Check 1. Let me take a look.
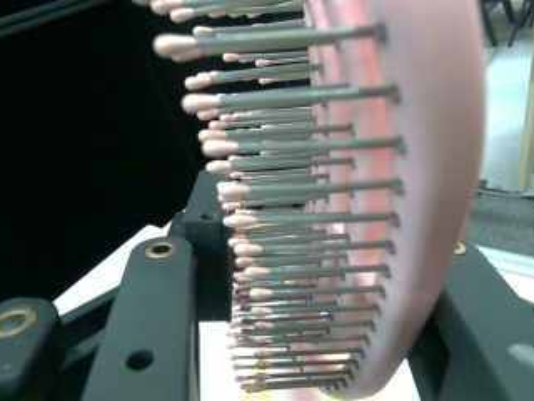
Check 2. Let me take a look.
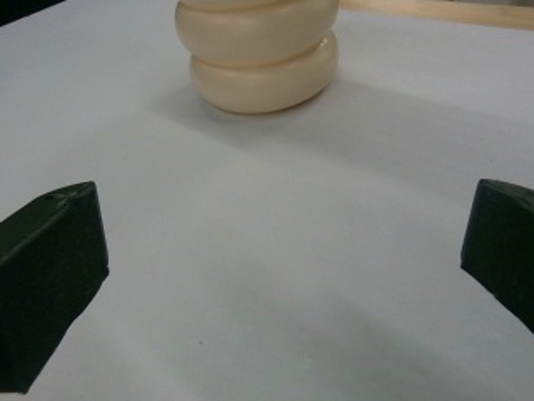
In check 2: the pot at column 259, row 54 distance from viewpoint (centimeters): 21
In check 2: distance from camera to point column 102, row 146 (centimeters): 24
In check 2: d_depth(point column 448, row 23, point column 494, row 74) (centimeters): 6
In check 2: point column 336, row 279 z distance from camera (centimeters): 15
